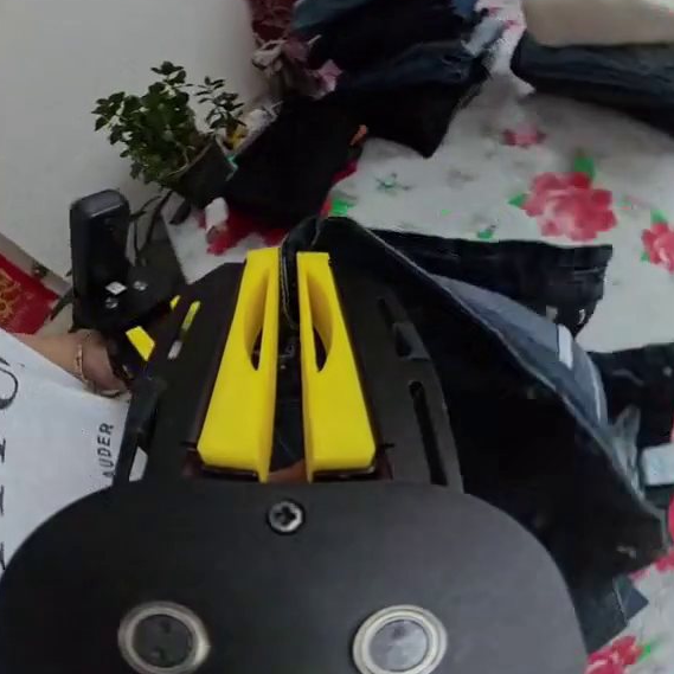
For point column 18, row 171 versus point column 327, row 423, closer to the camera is point column 327, row 423.
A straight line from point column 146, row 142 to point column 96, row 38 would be 0.533 metres long.
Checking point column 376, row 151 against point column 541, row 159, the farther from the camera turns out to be point column 376, row 151.
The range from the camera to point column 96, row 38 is 0.574 metres.
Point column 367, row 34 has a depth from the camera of 0.458 metres.
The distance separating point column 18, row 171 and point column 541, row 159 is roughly 1.447 metres.
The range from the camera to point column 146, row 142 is 0.645 metres.
